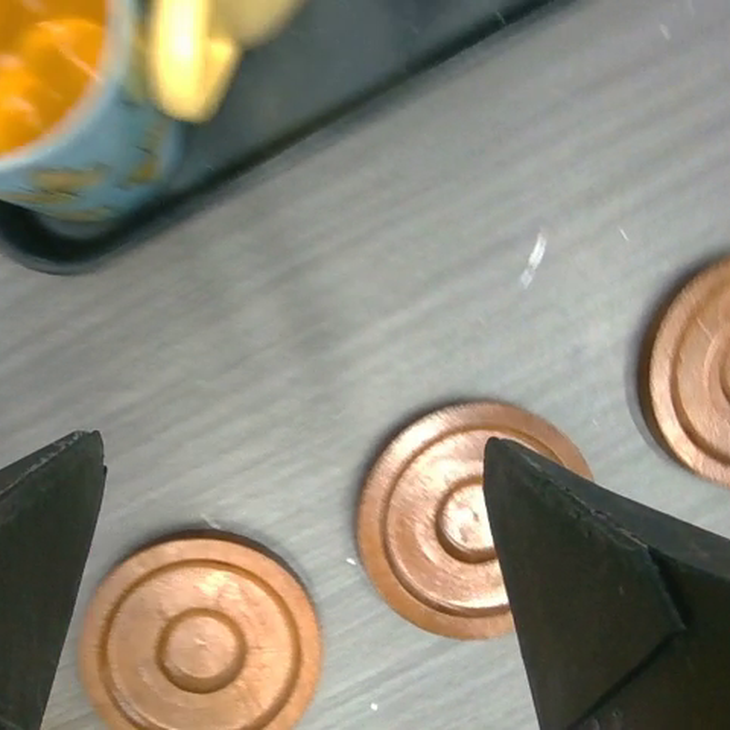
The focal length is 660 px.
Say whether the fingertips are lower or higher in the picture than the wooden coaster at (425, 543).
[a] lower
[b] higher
b
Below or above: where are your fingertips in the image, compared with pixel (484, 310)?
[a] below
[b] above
a
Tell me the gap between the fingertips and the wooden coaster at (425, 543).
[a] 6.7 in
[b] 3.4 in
a
